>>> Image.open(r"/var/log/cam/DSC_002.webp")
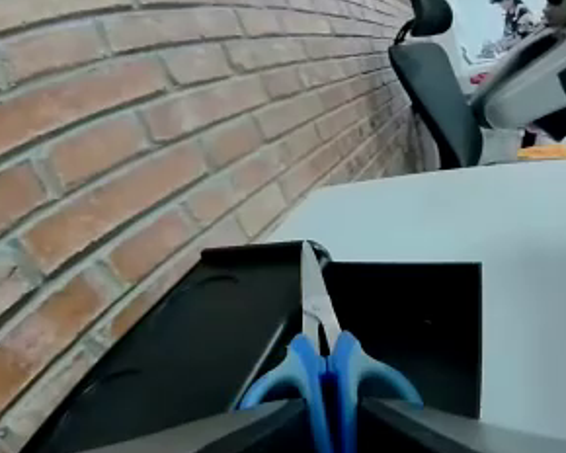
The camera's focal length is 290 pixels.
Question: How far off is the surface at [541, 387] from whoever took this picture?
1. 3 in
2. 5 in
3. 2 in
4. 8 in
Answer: 2

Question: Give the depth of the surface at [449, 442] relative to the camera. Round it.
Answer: 2 in

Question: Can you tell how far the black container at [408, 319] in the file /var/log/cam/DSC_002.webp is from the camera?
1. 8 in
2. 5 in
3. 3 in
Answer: 1

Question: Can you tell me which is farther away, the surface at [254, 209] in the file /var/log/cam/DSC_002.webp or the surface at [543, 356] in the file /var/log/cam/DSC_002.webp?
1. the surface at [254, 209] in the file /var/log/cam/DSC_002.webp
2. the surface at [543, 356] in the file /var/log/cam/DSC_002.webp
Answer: 1

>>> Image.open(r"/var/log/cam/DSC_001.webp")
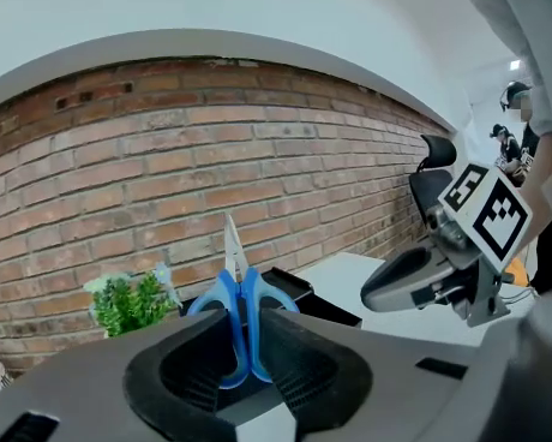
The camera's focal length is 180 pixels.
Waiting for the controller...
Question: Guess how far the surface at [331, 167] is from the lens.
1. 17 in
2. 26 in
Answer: 2

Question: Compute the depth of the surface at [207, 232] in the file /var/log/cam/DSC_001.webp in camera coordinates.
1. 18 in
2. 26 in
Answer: 1

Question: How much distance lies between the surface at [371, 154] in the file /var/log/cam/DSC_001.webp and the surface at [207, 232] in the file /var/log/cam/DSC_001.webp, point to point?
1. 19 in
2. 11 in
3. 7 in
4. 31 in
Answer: 4

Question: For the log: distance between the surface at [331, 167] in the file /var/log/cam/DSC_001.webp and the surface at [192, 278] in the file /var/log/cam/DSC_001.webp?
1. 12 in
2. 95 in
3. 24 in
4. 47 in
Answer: 3

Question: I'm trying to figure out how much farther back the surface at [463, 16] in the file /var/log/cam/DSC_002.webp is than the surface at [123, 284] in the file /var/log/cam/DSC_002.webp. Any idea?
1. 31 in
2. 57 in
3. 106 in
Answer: 3

